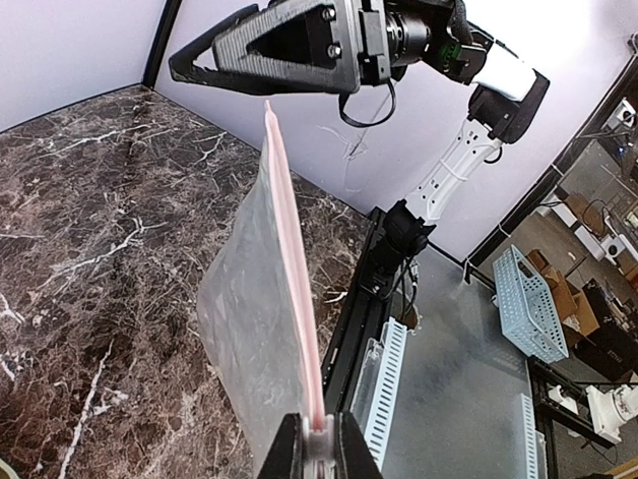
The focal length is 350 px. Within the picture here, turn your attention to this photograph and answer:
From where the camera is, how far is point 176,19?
0.746 metres

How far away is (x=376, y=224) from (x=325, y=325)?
0.367 m

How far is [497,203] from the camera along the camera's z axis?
76.6 centimetres

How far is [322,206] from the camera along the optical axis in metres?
0.756

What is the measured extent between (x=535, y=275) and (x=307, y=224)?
27.08 inches

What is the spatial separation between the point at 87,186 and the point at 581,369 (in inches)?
147.05

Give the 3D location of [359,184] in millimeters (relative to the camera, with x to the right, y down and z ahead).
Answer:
(100, -137, 862)

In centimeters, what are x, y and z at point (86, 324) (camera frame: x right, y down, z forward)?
(-27.1, 10.0, 33.7)

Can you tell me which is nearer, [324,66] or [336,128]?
[324,66]

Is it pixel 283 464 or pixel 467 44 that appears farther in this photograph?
pixel 467 44

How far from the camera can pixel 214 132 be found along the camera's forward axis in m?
0.767

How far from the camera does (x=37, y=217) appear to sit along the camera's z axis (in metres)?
0.386

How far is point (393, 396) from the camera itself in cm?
47.7

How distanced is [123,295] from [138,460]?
0.206 metres

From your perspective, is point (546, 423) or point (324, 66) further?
point (546, 423)

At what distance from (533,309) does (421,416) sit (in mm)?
606

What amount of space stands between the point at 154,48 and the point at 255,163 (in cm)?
46.6

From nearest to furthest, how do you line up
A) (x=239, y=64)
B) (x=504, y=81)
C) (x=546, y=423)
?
1. (x=239, y=64)
2. (x=504, y=81)
3. (x=546, y=423)

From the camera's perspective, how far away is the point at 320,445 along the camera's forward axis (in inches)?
3.25

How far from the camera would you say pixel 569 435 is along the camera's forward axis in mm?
590

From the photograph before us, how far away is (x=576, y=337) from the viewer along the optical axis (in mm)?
2589

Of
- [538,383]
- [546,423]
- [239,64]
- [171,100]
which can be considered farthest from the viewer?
[171,100]

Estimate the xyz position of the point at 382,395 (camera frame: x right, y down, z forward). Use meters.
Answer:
(0.093, 0.226, 0.469)
